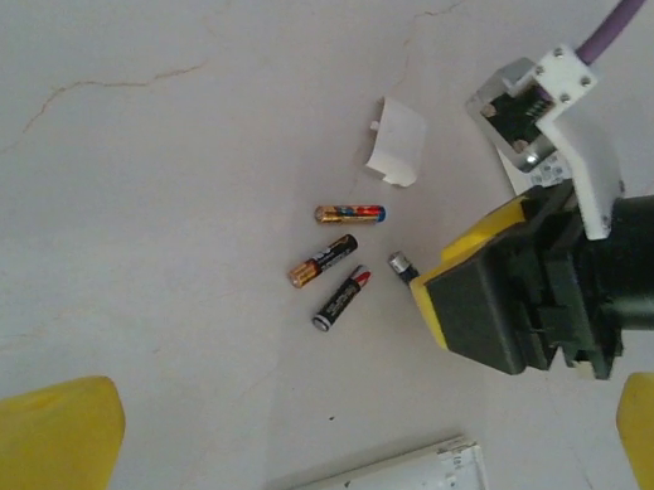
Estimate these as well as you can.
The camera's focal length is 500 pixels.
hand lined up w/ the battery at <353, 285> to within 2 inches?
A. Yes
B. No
B
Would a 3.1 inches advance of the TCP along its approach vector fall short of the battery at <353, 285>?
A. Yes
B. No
A
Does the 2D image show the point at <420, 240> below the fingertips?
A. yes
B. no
B
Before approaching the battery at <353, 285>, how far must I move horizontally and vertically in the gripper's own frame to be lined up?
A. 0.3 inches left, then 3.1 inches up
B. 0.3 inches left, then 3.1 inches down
B
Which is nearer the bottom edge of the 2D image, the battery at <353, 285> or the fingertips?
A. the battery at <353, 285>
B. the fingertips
B
